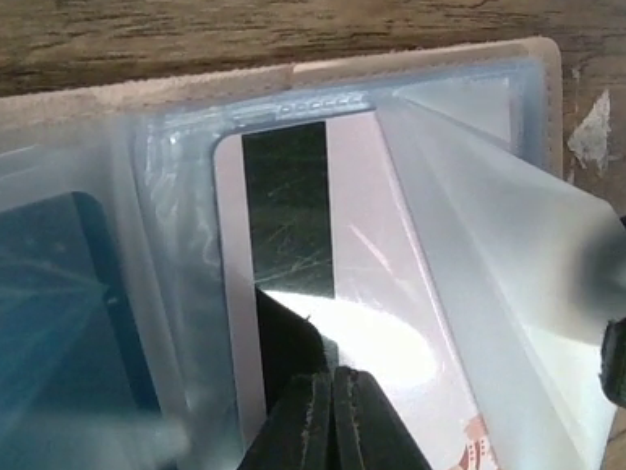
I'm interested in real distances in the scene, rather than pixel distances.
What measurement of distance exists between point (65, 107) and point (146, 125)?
1.0 cm

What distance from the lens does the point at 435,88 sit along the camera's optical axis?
0.346ft

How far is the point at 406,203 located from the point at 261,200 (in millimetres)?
28

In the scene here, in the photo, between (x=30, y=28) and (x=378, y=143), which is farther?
(x=378, y=143)

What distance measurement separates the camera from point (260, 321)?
97 mm

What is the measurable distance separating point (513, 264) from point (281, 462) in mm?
70

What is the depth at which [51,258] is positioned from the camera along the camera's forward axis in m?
0.082

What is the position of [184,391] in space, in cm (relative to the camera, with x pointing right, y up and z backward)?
(-1.8, -2.2, -9.4)

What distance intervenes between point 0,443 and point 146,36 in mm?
55

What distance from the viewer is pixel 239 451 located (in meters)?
0.098

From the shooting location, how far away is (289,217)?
0.097 metres

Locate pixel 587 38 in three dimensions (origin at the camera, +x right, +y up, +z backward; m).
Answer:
(0.056, 0.040, -0.126)

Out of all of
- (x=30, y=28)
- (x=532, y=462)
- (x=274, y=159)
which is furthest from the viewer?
(x=532, y=462)

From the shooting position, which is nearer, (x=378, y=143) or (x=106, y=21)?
(x=106, y=21)

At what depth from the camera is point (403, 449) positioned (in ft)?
0.228

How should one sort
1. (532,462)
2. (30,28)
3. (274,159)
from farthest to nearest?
(532,462)
(274,159)
(30,28)

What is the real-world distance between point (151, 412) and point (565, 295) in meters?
0.078

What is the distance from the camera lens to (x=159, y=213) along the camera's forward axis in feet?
0.286

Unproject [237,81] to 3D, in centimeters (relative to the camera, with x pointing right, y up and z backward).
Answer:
(-1.0, 2.1, -8.6)

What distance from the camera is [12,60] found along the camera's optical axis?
0.072m

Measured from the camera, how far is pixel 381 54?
0.324 ft
